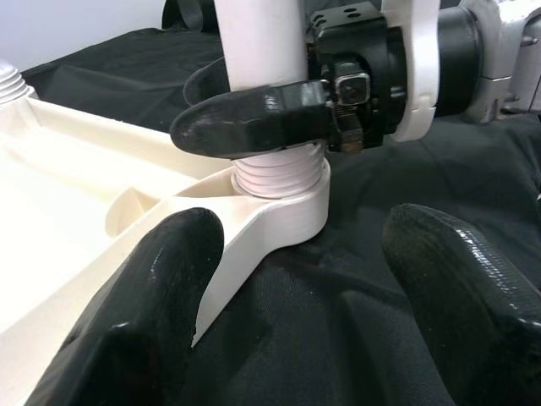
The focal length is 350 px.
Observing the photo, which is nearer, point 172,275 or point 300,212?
point 172,275

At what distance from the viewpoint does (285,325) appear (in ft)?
0.56

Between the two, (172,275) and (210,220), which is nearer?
(172,275)

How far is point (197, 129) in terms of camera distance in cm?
14.2

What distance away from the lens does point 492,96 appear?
0.14m

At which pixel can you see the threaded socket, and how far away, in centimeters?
[283, 182], 17.4 centimeters

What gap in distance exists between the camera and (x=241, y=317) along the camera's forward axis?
0.17 metres

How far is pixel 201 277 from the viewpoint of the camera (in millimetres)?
84

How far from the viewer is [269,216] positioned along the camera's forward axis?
179 mm

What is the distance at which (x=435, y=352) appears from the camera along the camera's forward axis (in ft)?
0.25

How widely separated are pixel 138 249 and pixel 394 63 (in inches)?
4.62

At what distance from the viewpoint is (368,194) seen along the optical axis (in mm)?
236

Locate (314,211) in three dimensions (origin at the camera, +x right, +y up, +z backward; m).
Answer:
(0.022, -0.007, -0.189)

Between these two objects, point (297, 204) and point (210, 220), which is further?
point (297, 204)

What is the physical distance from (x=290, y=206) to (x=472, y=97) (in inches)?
3.78

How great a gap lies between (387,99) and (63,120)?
0.886ft

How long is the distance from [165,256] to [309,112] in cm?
8.6

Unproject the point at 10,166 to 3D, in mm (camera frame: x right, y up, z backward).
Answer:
(-230, 29, -299)
